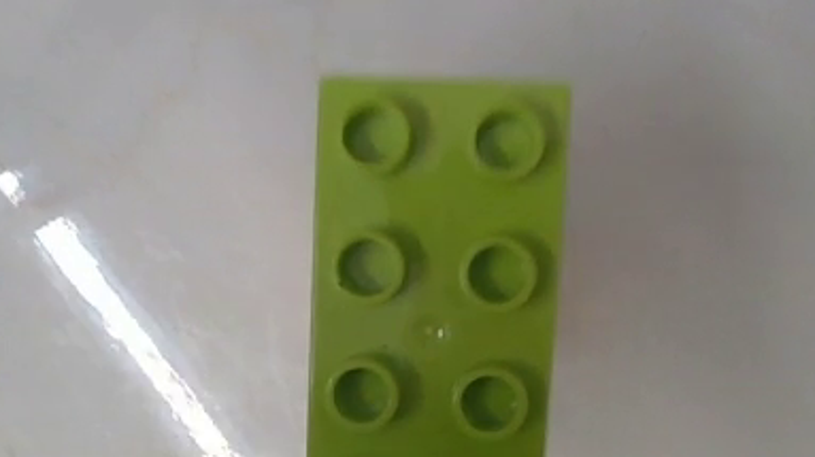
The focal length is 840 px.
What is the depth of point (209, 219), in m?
0.185
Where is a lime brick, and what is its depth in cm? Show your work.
Position in the image: (437, 319)
Opposite edges: (312, 319), (554, 327)
Size in the image = √((554 − 312)² + (327 − 319)²) = 242 px
True size ≈ 3.1 cm
Distance from the camera = focal length × true size / size in the image = 840 × 3.1 / 242 = 10.8 cm
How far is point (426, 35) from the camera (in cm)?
17.5
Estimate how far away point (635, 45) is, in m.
0.171
